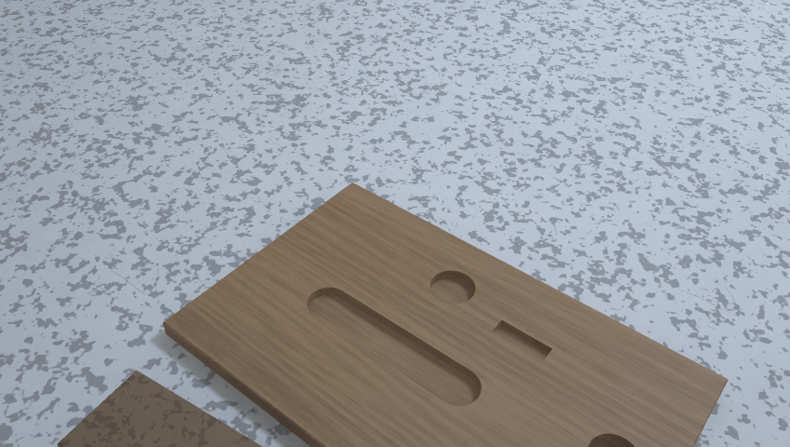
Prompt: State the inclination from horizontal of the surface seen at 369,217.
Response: Around 0 deg.

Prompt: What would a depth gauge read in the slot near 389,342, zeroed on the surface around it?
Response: Around 0.5 centimeters.

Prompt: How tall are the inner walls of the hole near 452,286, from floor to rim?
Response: Around 0.5 centimeters.

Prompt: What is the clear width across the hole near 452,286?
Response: Around 2.2 centimeters.

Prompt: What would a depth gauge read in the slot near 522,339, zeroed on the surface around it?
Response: Around 0.4 centimeters.

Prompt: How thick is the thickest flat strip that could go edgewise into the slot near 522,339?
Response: Around 0.8 centimeters.

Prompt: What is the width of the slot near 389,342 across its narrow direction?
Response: Around 2.0 centimeters.

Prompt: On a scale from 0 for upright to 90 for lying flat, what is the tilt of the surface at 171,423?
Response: Around 90 deg.

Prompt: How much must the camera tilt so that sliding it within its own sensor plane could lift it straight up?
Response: Around 42 deg.

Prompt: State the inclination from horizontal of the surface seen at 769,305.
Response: Around 0 deg.

